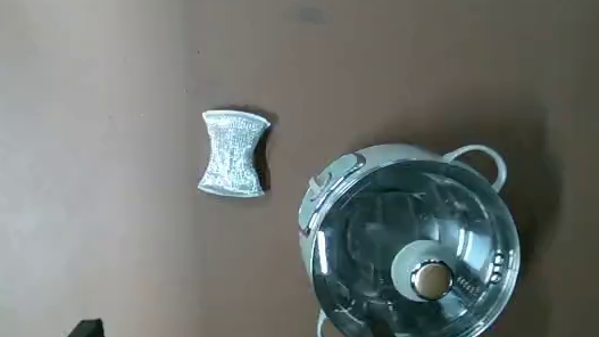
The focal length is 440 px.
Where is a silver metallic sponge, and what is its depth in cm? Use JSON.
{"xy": [234, 130], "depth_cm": 60.4}
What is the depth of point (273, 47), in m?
0.600
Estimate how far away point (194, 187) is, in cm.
63.2
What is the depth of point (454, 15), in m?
0.589
